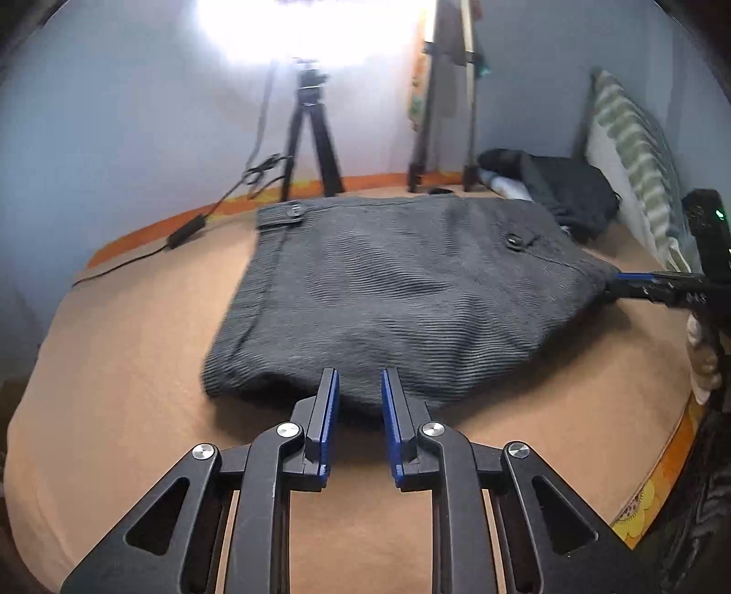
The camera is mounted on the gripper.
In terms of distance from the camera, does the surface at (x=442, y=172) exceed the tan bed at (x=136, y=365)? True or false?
True

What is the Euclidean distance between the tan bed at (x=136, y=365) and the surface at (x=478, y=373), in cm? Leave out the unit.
29.3

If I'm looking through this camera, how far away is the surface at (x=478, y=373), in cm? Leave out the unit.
17.4

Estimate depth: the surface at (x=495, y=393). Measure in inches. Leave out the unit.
7.5

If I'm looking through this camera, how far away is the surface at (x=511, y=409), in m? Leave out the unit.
0.181

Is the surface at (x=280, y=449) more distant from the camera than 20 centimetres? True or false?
False

